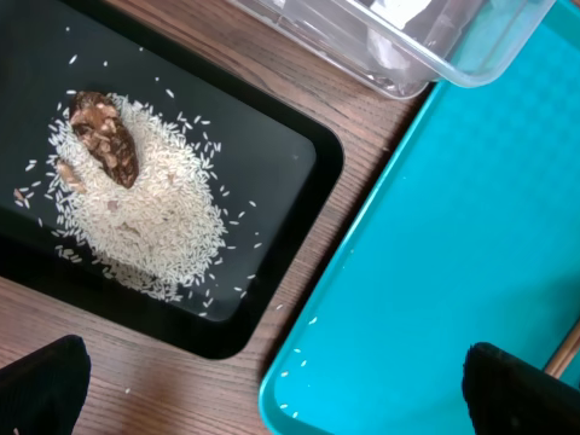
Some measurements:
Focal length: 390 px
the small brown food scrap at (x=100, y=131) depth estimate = 26 cm
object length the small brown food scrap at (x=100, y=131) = 7 cm
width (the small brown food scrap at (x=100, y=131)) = 3 cm
